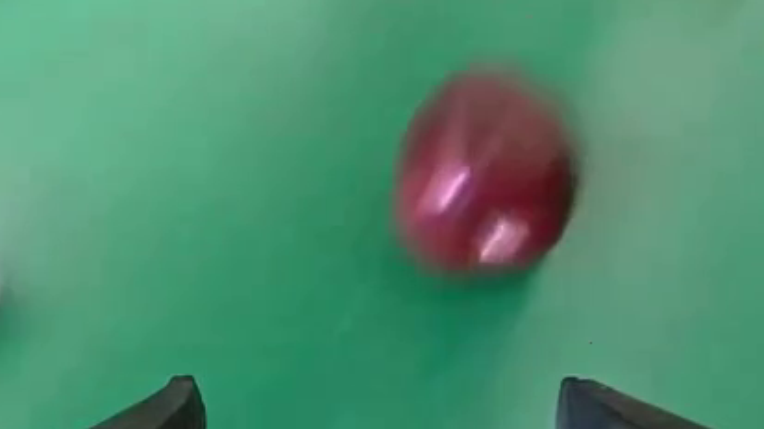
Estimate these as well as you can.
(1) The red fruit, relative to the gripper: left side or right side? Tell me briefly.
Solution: My answer: right.
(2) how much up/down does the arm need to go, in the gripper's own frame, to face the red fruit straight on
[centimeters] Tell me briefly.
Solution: Roughly 1.9cm up.
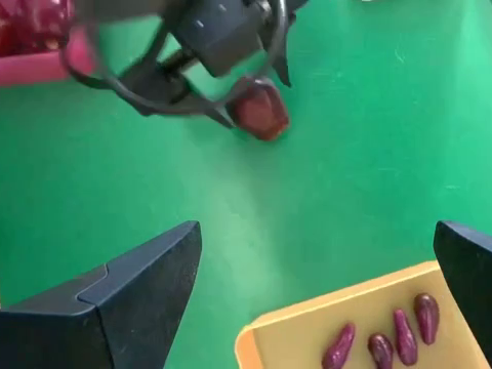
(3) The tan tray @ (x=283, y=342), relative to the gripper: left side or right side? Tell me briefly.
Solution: My answer: left.
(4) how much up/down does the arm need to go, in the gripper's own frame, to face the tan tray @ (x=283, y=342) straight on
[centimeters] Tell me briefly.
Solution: Roughly 24.9cm down.
